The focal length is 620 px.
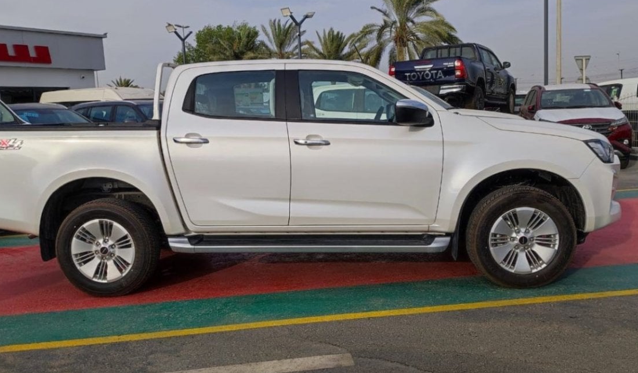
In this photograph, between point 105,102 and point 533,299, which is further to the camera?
point 105,102

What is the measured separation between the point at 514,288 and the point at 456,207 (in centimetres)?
86

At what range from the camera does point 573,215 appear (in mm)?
5350

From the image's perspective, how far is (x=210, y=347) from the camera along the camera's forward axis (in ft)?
13.8

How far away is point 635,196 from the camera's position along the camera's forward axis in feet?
31.4

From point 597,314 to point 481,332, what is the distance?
3.19ft

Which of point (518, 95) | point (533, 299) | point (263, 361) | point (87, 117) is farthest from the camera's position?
point (518, 95)

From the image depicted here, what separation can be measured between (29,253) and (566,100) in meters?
11.6

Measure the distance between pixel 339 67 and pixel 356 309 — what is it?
6.64ft

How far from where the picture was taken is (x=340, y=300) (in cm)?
507

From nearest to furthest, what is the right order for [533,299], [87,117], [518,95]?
1. [533,299]
2. [87,117]
3. [518,95]

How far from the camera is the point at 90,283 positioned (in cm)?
523

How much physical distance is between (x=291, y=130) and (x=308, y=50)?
31.4m

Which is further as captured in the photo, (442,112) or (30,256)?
(30,256)

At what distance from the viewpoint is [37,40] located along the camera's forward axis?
1206 inches

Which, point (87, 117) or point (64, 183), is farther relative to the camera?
point (87, 117)

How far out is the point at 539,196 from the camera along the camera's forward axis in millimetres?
5012

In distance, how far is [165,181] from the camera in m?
5.12

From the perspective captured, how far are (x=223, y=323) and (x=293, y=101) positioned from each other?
6.25 feet

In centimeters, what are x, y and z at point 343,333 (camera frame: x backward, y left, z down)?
(-436, -17, 103)

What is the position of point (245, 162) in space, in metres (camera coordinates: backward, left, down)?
(-5.07, 0.60, -0.20)

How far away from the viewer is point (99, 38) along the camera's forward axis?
3395 cm

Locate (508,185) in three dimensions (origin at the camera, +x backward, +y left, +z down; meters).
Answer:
(-5.17, -1.58, 0.00)
